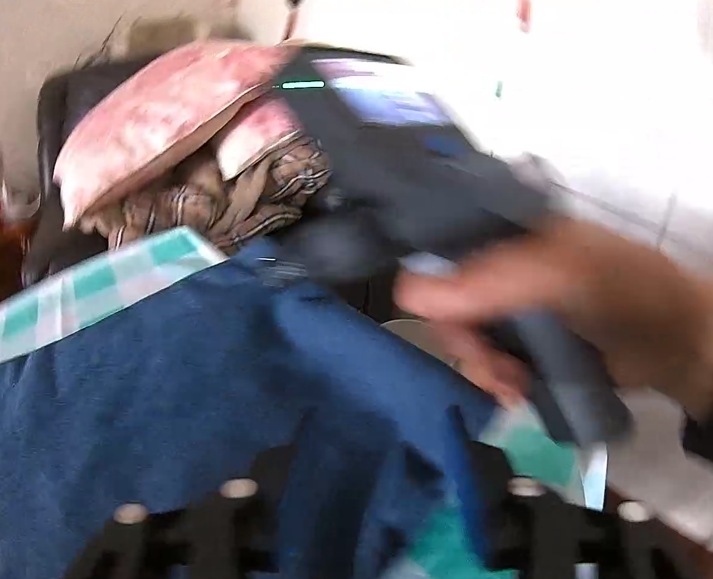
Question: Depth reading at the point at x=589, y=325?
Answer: 4.1 in

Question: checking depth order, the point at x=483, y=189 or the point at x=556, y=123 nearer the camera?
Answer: the point at x=483, y=189

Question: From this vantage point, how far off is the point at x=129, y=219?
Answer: 22.3 in

